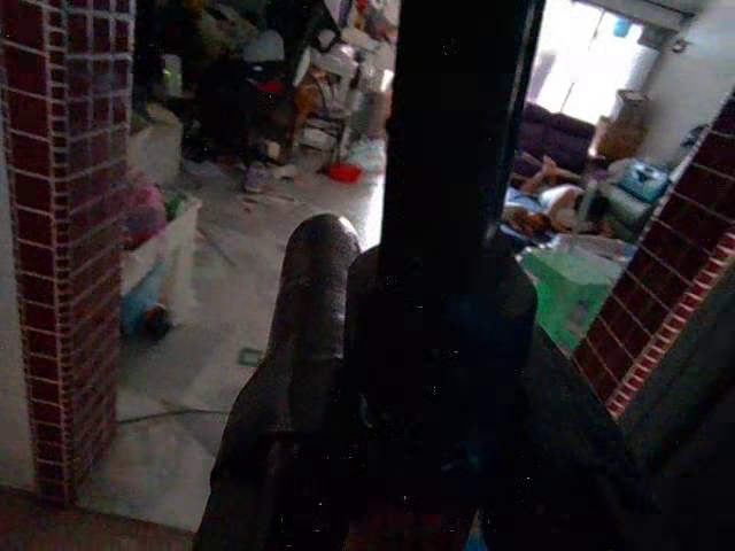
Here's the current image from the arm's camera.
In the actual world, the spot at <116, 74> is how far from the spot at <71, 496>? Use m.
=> 0.747 m
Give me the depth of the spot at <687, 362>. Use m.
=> 0.665 m
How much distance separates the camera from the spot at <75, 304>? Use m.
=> 0.682 m
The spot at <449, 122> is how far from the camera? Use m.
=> 0.061 m
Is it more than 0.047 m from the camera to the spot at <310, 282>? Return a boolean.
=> true
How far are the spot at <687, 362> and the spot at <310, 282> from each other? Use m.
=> 0.758 m
